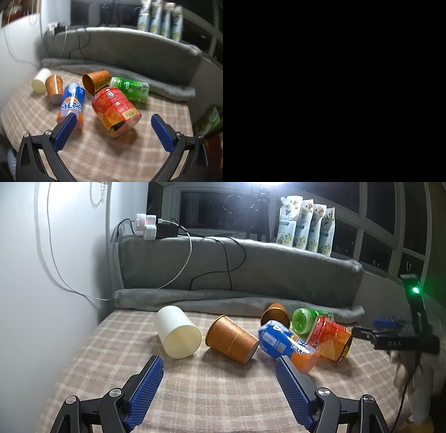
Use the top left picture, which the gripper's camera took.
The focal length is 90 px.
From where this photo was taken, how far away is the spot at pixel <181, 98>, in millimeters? 257 millimeters
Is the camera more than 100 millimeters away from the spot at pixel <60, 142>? no
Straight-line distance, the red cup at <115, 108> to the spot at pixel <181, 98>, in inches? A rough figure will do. 10 inches
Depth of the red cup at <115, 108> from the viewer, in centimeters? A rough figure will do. 17 centimeters
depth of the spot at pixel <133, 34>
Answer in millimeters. 264 millimeters
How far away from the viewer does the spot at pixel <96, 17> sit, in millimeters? 836 millimeters
